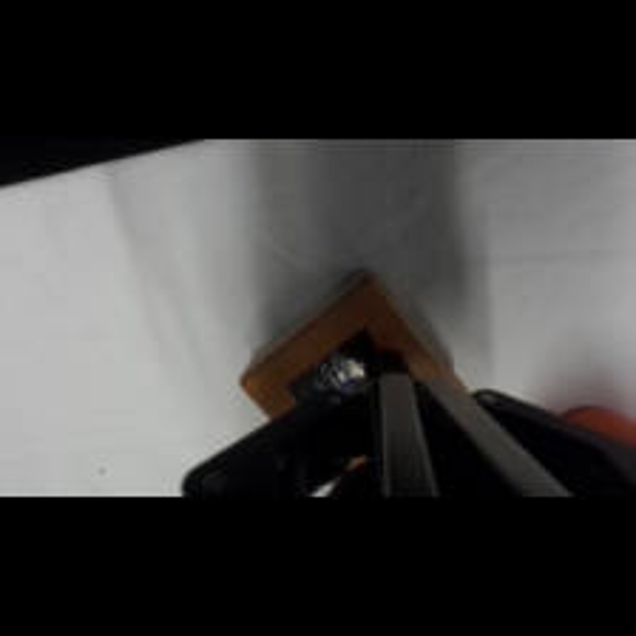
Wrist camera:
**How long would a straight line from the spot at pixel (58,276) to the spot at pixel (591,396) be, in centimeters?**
Around 32.7 cm, point to point.

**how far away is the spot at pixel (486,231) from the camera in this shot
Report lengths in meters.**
Roughly 0.188 m from the viewpoint.

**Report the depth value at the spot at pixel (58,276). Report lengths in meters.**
Roughly 0.201 m.

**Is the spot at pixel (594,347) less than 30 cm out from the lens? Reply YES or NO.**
YES

